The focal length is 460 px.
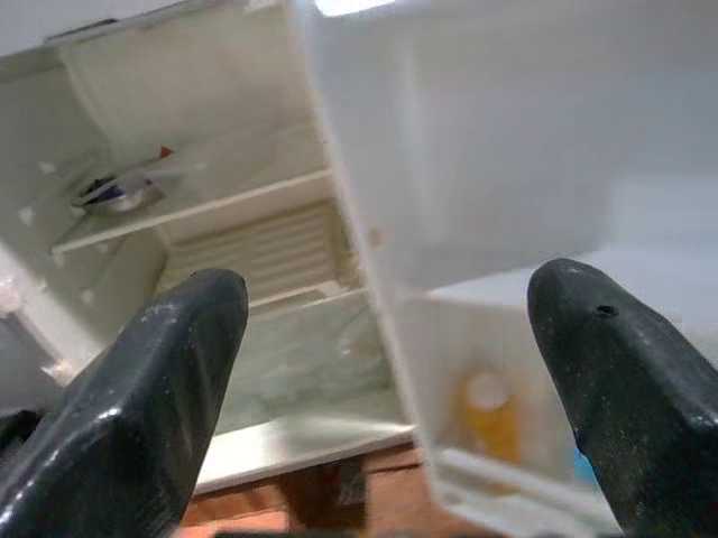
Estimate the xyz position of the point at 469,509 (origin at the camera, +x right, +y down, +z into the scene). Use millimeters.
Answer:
(123, 278, 513)

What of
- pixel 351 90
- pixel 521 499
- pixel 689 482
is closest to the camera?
pixel 689 482

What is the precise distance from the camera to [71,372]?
0.539m

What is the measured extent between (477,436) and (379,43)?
1.297 ft

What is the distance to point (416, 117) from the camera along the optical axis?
327 millimetres

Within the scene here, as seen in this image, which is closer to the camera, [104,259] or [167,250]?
[104,259]

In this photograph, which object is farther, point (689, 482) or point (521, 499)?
point (521, 499)

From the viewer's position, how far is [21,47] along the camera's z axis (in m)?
0.435

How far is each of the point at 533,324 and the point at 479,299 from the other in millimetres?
259

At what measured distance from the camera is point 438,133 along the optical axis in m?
0.338

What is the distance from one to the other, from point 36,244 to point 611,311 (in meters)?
0.619

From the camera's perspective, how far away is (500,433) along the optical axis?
1.557 ft

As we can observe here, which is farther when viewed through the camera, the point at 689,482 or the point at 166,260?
the point at 166,260

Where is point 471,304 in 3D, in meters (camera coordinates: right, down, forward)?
(0.087, 0.029, 0.356)

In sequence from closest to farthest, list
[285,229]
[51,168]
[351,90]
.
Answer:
[351,90] → [51,168] → [285,229]

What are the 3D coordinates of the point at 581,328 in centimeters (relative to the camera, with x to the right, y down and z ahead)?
(3.8, 1.1, 7.8)

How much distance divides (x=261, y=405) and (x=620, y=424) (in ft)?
2.330

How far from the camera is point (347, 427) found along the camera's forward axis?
69.2cm

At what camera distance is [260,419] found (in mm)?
731

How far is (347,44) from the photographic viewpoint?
266 millimetres

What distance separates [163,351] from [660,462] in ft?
0.232

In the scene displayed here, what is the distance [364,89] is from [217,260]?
1.686 ft

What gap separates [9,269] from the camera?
482 mm
